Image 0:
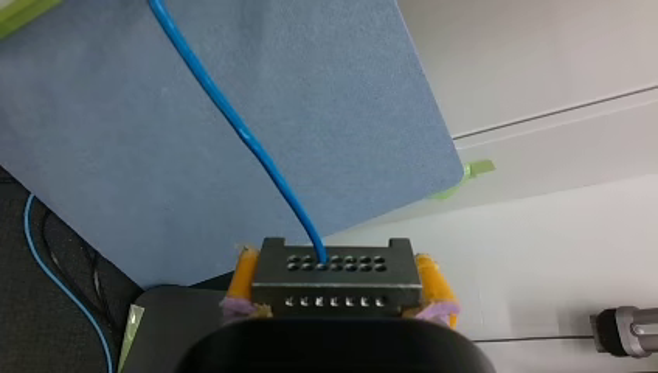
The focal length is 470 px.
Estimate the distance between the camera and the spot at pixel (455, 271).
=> 88.0 cm
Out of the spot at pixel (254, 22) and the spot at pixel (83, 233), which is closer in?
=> The spot at pixel (254, 22)
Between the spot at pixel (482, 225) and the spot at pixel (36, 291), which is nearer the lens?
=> The spot at pixel (36, 291)
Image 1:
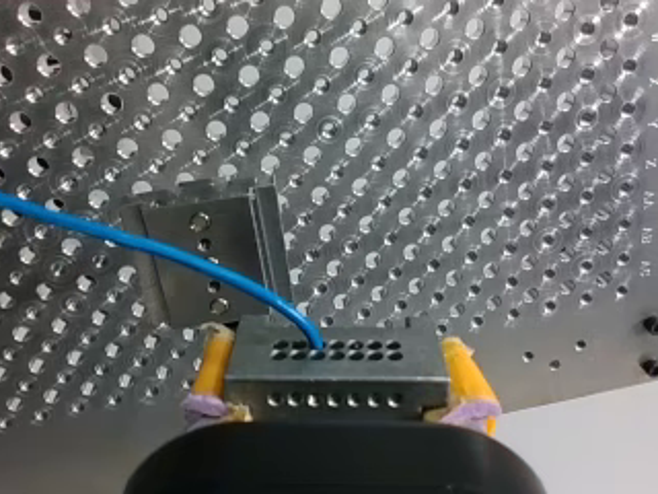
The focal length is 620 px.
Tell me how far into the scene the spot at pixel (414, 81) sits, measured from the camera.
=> 27.9 cm
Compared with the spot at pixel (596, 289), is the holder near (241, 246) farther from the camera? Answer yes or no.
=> No
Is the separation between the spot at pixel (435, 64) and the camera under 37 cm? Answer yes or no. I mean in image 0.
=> No
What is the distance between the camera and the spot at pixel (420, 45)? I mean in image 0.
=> 65.6 cm
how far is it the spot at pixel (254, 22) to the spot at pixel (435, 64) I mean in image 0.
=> 25.7 cm
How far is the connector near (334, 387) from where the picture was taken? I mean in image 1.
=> 11.8 cm
